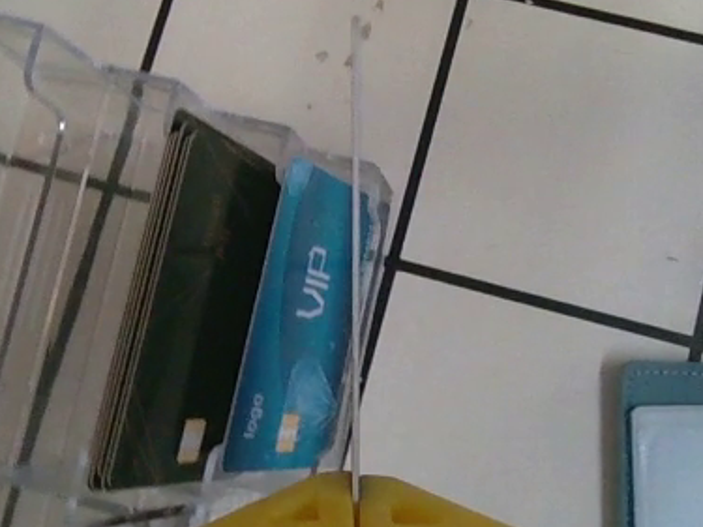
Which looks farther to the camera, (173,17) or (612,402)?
(173,17)

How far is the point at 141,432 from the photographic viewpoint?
0.173m

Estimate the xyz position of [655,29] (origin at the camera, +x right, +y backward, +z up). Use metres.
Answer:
(0.102, -0.248, 0.079)

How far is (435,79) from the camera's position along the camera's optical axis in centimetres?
24.9

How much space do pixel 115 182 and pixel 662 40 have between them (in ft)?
0.626

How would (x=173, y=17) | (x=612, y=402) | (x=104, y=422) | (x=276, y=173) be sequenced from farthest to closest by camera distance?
(x=173, y=17), (x=612, y=402), (x=276, y=173), (x=104, y=422)

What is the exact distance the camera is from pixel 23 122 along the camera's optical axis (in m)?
0.254

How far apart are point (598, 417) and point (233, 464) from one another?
0.117m

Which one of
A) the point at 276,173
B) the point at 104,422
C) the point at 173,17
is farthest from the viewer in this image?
the point at 173,17

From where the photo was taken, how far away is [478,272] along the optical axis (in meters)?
0.242

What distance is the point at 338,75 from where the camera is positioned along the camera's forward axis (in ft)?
0.823

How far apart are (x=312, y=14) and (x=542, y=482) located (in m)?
0.172

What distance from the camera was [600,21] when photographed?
0.818 feet

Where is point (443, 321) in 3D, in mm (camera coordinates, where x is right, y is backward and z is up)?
(30, -240, -19)

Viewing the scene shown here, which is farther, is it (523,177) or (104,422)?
(523,177)

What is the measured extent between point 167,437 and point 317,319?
5.5 cm

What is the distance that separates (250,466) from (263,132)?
0.355 feet

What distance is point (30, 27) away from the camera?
0.258 metres

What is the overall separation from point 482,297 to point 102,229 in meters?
0.129

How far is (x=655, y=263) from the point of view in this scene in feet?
0.786

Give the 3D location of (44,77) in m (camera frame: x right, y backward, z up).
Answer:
(-0.108, -0.256, 0.065)

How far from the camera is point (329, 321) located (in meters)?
0.220

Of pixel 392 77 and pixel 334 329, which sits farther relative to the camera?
pixel 392 77
